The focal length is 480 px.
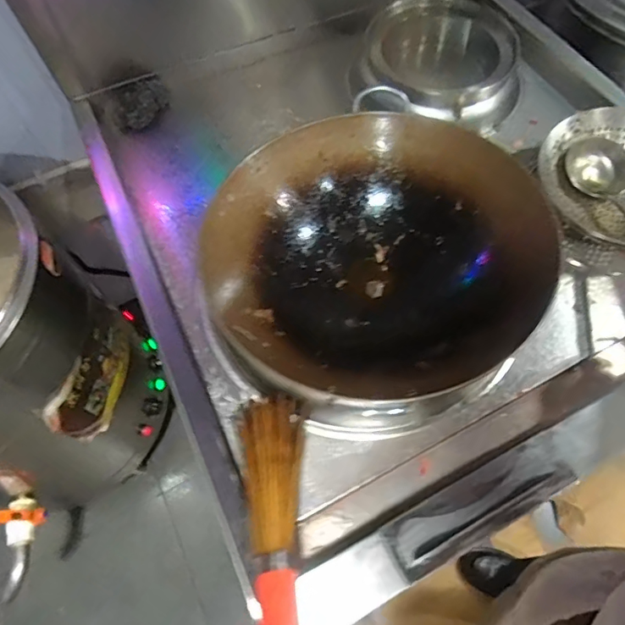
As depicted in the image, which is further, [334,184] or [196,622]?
[196,622]

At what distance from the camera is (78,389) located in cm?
99.8

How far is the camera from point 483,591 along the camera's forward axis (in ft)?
4.131

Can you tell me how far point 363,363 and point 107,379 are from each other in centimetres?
66.2

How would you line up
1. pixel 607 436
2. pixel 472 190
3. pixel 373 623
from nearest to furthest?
pixel 607 436 → pixel 472 190 → pixel 373 623

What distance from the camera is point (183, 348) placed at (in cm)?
76.7

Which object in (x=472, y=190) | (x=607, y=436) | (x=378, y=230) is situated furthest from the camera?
(x=378, y=230)

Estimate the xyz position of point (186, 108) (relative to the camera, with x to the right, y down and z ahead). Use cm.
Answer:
(-26.9, -44.2, 105.2)

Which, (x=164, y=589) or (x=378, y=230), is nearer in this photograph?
(x=378, y=230)

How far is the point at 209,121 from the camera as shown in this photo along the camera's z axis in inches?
40.78

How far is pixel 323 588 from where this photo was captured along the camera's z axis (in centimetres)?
127.8

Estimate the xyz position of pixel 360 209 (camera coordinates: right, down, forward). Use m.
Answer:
(0.086, -0.183, 0.843)

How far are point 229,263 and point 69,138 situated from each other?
66.5cm

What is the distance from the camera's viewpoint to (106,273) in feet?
4.614

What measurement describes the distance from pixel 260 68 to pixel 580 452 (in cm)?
96.7

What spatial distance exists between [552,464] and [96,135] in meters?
0.971

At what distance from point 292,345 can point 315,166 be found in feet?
1.086

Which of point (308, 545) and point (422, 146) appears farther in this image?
point (422, 146)

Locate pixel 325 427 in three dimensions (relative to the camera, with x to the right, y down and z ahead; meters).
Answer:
(0.021, 0.167, 0.713)

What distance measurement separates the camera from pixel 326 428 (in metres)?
0.712

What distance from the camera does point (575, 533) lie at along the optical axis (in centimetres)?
130.0

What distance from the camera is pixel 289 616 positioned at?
1.749 feet

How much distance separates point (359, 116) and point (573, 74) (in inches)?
23.57
